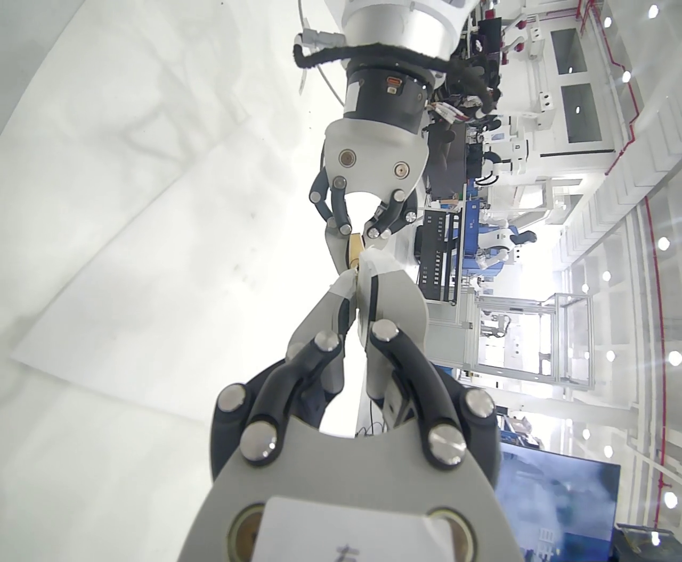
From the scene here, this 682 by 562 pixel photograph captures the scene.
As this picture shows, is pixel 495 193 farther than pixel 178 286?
Yes

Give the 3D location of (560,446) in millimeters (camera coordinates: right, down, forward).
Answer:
(4379, 3571, 4782)

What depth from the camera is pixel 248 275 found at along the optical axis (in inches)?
11.59

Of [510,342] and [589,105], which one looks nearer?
[510,342]

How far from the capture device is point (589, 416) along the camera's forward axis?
4.694 metres

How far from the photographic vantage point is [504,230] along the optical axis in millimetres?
3247

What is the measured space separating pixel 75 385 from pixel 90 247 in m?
0.099

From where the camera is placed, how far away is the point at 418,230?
388.1 cm

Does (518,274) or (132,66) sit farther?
(518,274)

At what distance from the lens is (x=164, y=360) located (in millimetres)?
217

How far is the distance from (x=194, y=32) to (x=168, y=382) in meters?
0.327

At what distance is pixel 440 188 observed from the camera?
458.3 cm

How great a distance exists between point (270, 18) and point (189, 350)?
40.0 centimetres

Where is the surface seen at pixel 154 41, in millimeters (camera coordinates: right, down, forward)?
(-160, -193, 192)

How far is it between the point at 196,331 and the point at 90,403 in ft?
0.304

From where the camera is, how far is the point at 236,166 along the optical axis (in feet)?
0.893

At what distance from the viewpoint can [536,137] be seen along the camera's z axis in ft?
18.906
